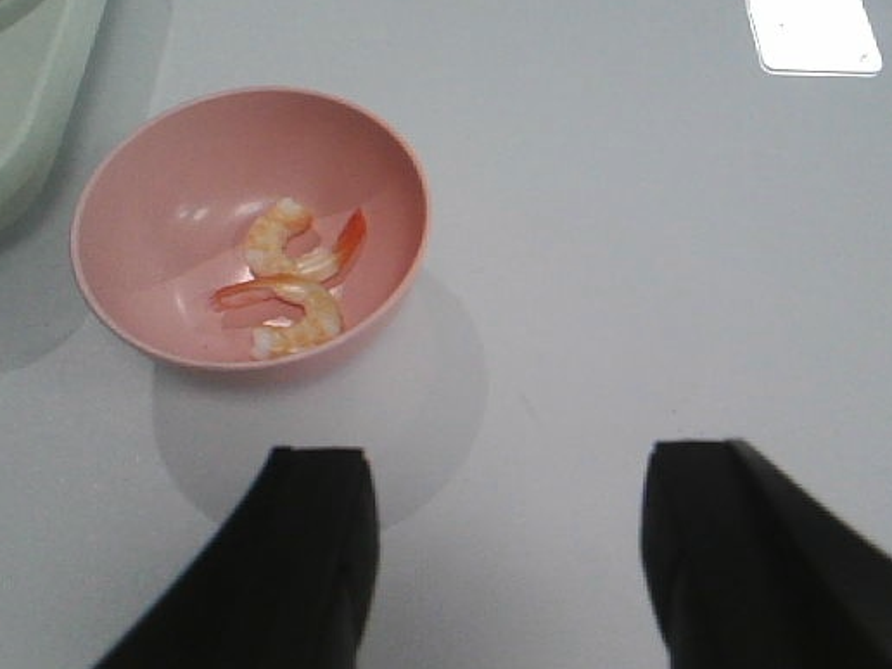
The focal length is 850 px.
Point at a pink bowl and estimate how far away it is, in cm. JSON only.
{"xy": [170, 204], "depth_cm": 35.9}
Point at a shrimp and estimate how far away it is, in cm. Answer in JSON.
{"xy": [273, 341], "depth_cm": 34.6}
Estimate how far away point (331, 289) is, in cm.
36.7
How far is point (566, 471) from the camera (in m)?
0.341
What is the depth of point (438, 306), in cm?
37.7
